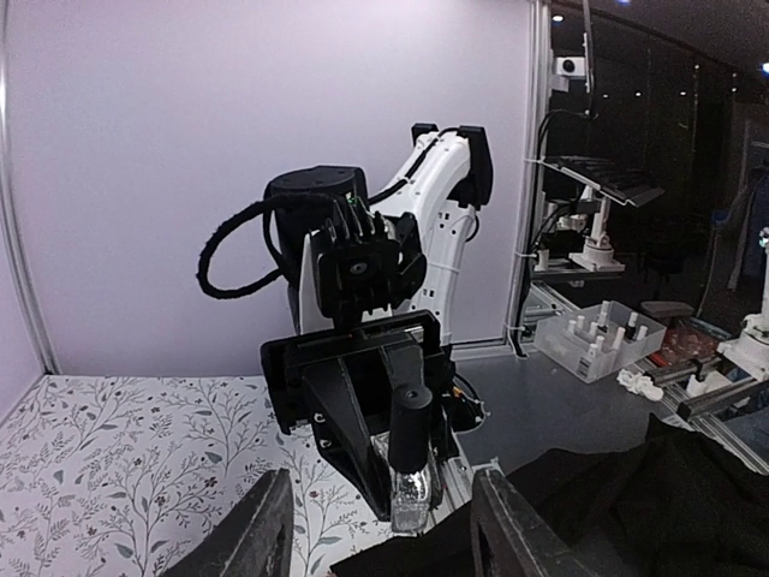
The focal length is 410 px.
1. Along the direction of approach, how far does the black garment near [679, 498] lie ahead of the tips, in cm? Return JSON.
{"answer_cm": 12.3}
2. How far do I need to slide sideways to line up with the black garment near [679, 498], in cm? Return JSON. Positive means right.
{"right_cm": 31.7}
